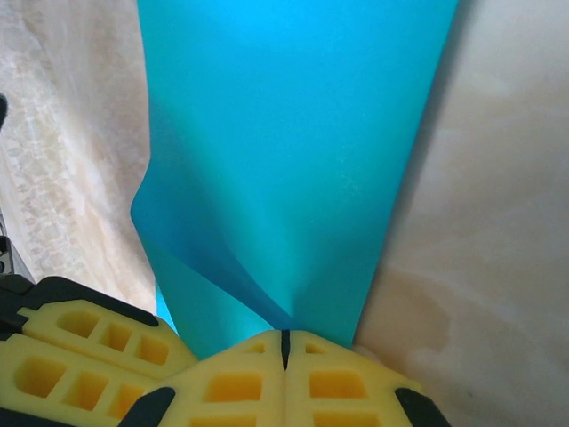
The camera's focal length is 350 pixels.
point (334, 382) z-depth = 7 cm
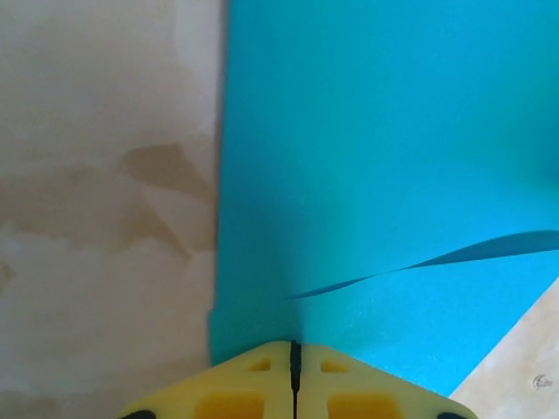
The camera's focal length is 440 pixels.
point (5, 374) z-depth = 7 cm
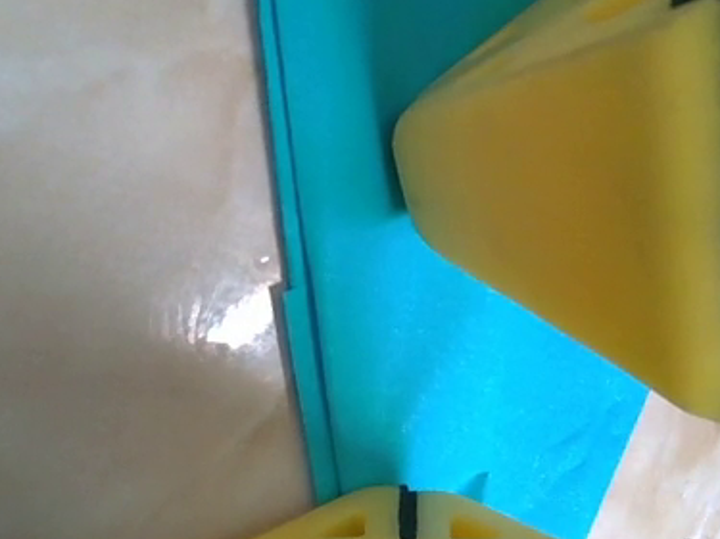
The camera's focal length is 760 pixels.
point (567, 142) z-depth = 6 cm
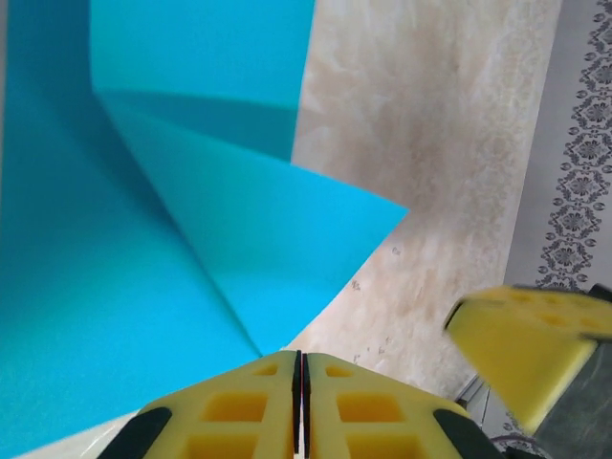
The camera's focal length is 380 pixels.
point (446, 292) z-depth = 38 cm
